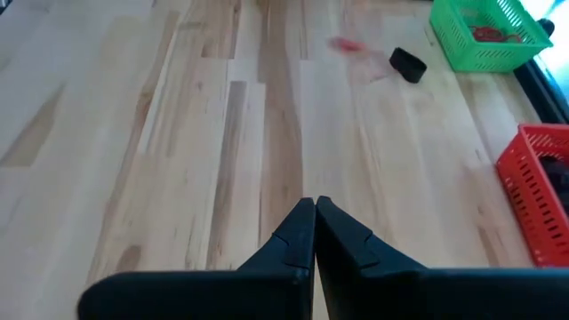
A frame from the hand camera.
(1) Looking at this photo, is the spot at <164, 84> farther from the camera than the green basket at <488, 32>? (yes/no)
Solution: No
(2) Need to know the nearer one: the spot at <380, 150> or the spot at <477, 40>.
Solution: The spot at <380, 150>
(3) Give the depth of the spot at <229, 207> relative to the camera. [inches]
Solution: 11.0 inches
